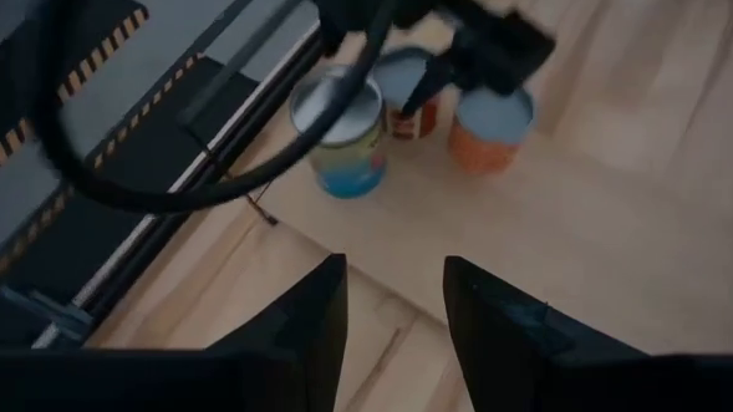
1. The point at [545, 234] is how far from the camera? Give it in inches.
13.3 in
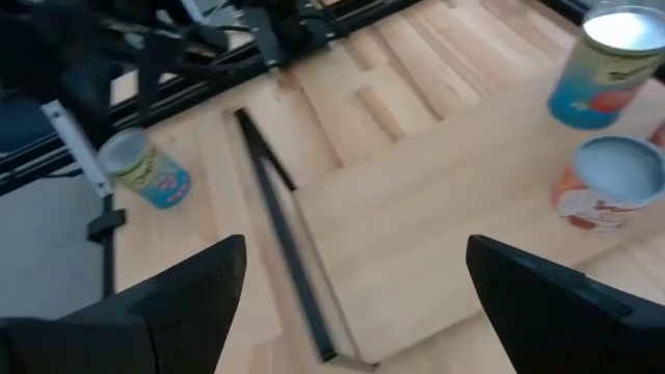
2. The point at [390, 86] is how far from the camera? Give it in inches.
19.5 in
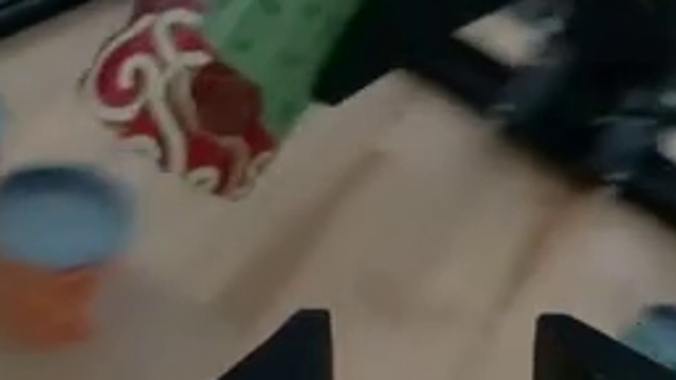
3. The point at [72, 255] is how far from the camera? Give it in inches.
14.1 in
